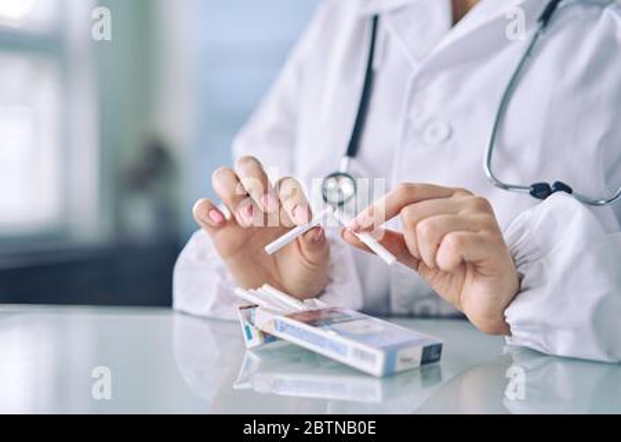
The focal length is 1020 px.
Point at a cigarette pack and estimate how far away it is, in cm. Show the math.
Location: (342, 337)
Edges: (240, 318), (440, 355)
Size in pixels = √((440 − 240)² + (355 − 318)²) = 203 px
Actual size ≈ 9.3 cm
Depth = focal length × actual size / size in pixels = 1020 × 9.3 / 203 = 46.7 cm
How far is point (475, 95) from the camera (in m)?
0.62
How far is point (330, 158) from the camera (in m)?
0.66
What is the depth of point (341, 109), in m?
0.67
